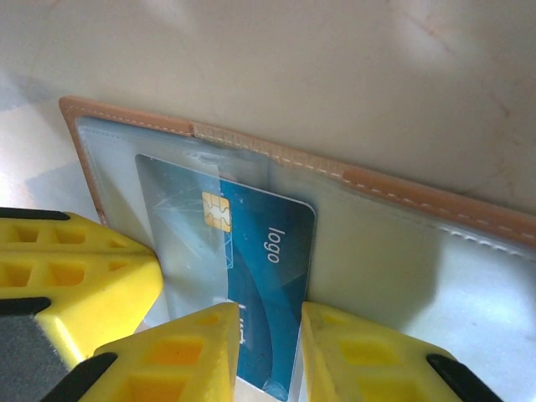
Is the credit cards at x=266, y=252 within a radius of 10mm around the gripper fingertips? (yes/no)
No

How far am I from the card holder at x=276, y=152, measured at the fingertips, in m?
0.048

